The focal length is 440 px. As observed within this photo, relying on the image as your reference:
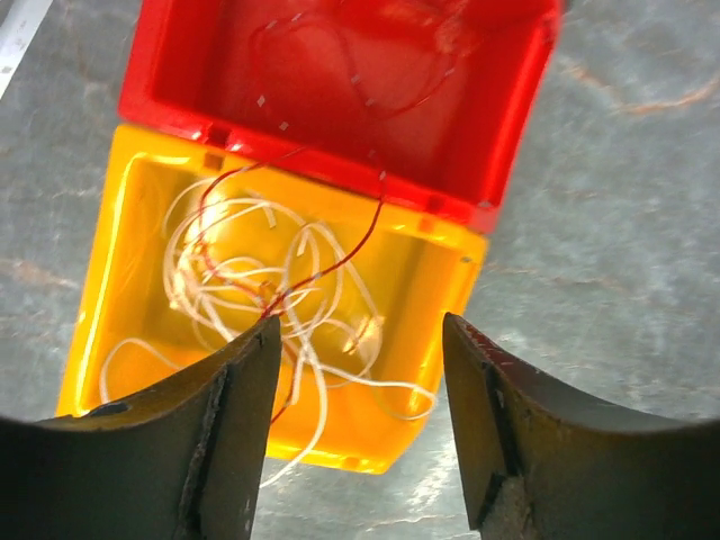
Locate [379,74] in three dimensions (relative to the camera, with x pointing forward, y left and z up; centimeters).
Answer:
(24.1, -0.7, 10.8)

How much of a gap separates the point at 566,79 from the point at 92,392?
0.299m

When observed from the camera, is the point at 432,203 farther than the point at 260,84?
No

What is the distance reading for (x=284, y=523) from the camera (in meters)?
0.288

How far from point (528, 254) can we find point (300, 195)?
0.572 feet

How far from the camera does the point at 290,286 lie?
0.251m

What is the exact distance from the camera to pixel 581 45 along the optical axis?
0.871 feet

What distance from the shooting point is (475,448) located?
0.106 m

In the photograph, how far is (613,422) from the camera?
6.3 centimetres

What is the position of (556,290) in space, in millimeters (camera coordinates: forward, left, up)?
(297, -128, -13)

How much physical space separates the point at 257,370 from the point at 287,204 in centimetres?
7.9

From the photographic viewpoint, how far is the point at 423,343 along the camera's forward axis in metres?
0.241

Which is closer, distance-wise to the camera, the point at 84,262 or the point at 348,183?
the point at 348,183

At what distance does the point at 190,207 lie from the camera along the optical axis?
9.04 inches

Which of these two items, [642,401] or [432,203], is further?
[642,401]

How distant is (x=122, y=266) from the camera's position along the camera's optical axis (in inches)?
6.61

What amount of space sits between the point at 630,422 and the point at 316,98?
8.59 inches

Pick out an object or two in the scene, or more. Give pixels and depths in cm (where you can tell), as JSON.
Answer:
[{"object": "thin red cable", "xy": [362, 242]}, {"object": "yellow bin", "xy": [450, 293], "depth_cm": 23.3}, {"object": "red bin", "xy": [495, 135], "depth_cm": 22.3}]
